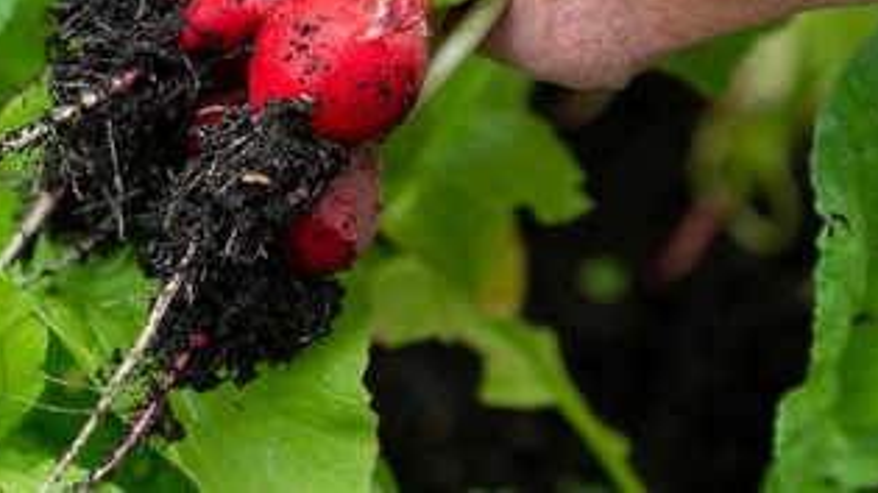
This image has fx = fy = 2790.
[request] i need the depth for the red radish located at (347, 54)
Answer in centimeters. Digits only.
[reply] 45.9
